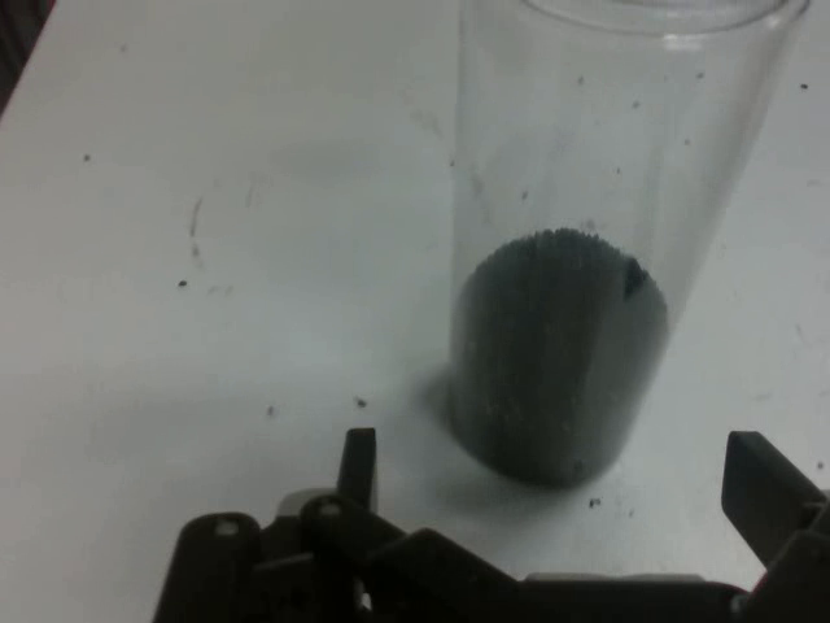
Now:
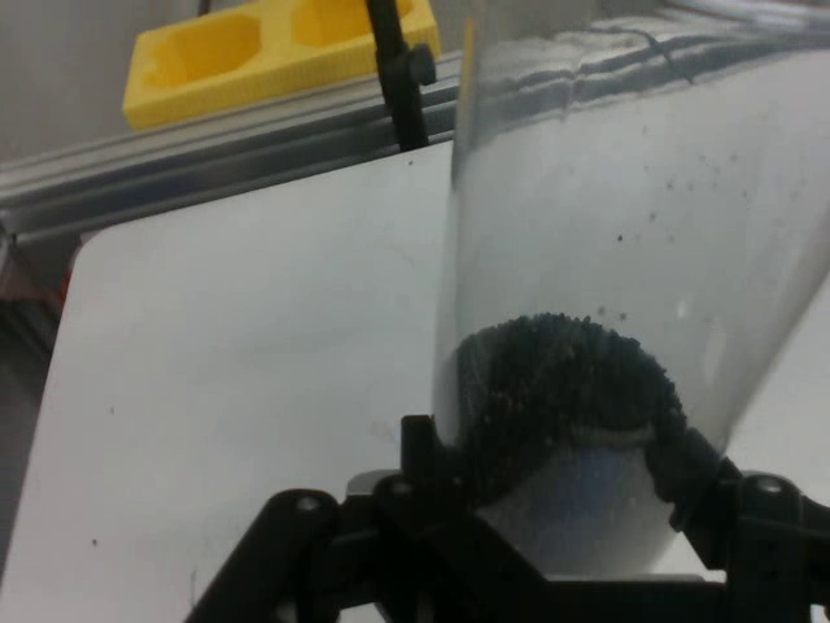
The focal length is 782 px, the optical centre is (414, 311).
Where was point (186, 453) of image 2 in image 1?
[201, 102]
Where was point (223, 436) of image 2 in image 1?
[246, 95]
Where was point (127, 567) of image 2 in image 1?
[121, 189]
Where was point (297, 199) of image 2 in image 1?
out of view
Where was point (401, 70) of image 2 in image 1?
out of view
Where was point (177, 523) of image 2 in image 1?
[183, 160]
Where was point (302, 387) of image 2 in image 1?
[341, 68]
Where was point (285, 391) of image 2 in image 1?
[322, 68]
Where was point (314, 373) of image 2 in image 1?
[356, 58]
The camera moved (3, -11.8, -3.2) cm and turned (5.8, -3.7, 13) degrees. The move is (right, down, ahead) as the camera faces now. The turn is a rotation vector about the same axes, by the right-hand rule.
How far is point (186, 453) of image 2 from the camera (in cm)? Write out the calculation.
Same point in image 1: (201, 102)
Lens distortion: small
Corrected for the turn = (201, 102) rotated by (-5.8, 3.7, -13) degrees = (226, 232)
Shift in y = 232 - 453 = -221 px
Pixels from centre = 232 - 311 = -79 px
Depth = (focal length · move down - pixels from centre · move ahead) / shift = (782 · (-11.8) - (-79) · (-3.2)) / (-221) = (-9227.6 - 252.8) / (-221) = -9480.4 / (-221) = 42.9 cm
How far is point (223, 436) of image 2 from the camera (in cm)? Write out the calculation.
Same point in image 1: (246, 95)
Lens distortion: small
Corrected for the turn = (246, 95) rotated by (-5.8, 3.7, -13) degrees = (267, 216)
Shift in y = 216 - 436 = -220 px
Pixels from centre = 216 - 311 = -95 px
Depth = (focal length · move down - pixels from centre · move ahead) / shift = (782 · (-11.8) - (-95) · (-3.2)) / (-220) = (-9227.6 - 304) / (-220) = -9531.6 / (-220) = 43.3 cm
